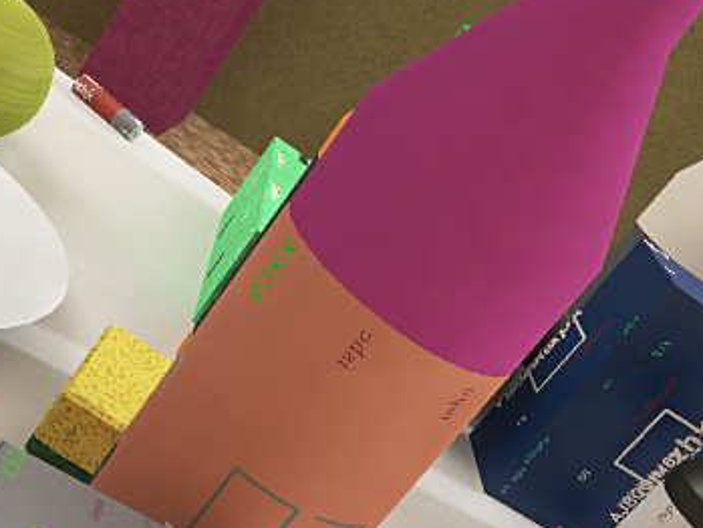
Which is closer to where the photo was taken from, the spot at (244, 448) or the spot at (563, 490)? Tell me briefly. Going with the spot at (244, 448).
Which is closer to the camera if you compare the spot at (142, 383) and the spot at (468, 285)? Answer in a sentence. The spot at (468, 285) is closer.
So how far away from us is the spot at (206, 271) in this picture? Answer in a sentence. The camera is 63 centimeters from the spot at (206, 271).
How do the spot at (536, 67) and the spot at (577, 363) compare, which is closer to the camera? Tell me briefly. The spot at (536, 67).
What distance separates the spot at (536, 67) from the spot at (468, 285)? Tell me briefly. Looks like 5 centimeters.
